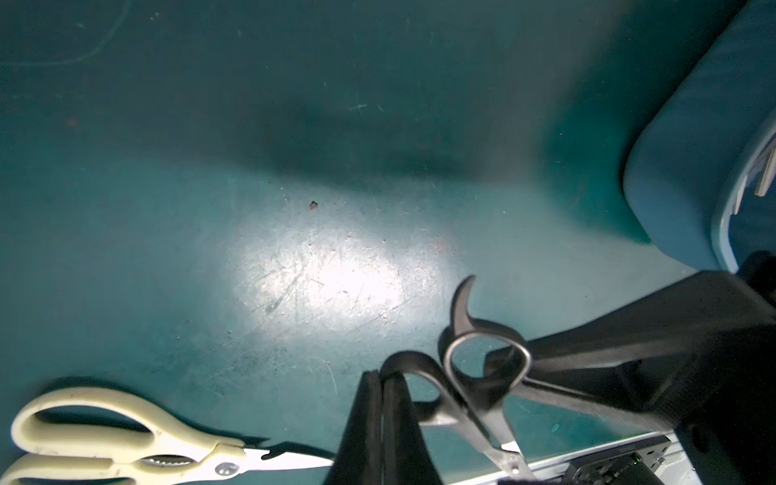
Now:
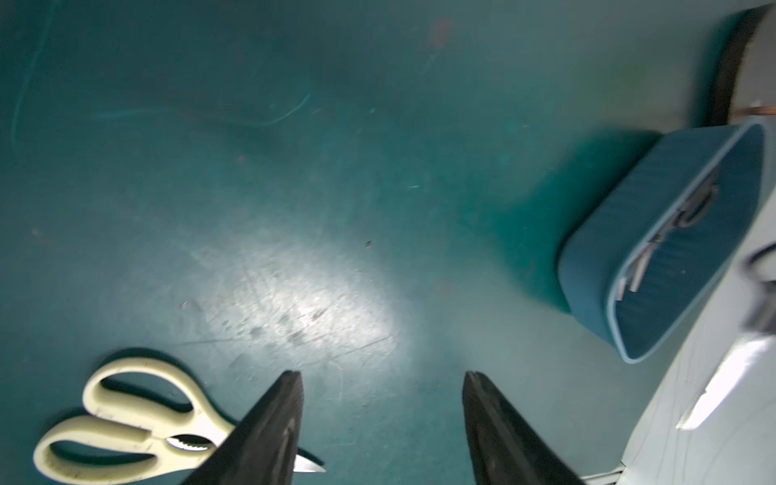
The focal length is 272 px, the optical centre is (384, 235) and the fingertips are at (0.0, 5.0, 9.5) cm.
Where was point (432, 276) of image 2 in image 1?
[424, 229]
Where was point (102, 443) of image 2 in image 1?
[64, 475]
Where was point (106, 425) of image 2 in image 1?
[59, 459]
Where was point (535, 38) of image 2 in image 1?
out of view
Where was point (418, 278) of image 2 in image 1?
[402, 236]
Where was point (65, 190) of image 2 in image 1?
out of view
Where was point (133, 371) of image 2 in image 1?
[58, 405]
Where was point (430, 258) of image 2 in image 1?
[415, 206]
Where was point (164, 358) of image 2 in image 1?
[101, 383]
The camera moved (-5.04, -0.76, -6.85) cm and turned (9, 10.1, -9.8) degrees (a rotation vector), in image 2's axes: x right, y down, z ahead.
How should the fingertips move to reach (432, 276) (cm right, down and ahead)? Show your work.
Match in image 1: (424, 229)
Lens distortion: small
With the camera's turn undone = (424, 229) rotated by (-9, -10.1, 9.8) degrees = (373, 275)
Shift in x = 373 - 432 = -59 px
Pixels from centre = 373 - 384 = -11 px
Depth = (focal length · move right - pixels from centre · move ahead) / shift = (272 · (-5.04) - (-11) · (-6.85)) / (-59) = (-1370.88 - 75.35) / (-59) = -1446.23 / (-59) = 24.5 cm
Right of the camera ≈ 4.4 cm
Down from the camera ≈ 3.4 cm
From the fingertips = (right, down, depth) - fingertips = (4.4, 3.4, 24.5) - (0.0, 5.0, 9.5) = (4.4, -1.6, 15.0) cm
If I closed now, would that point be between the fingertips? no
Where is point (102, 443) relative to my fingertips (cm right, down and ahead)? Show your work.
Match in image 1: (64, 475)
Lens distortion: small
With the camera's turn undone = (64, 475) rotated by (-9, -10.1, 9.8) degrees = (-245, 572)
Shift in x = -245 - 102 = -347 px
Pixels from centre = -245 - 384 = -629 px
Depth = (focal length · move right - pixels from centre · move ahead) / shift = (272 · (-5.04) - (-629) · (-6.85)) / (-347) = (-1370.88 - 4308.65) / (-347) = -5679.53 / (-347) = 16.4 cm
Right of the camera ≈ -17.0 cm
Down from the camera ≈ 11.8 cm
From the fingertips = (right, down, depth) - fingertips = (-17.0, 11.8, 16.4) - (0.0, 5.0, 9.5) = (-17.0, 6.8, 6.9) cm
If I closed now, would that point be between the fingertips? no
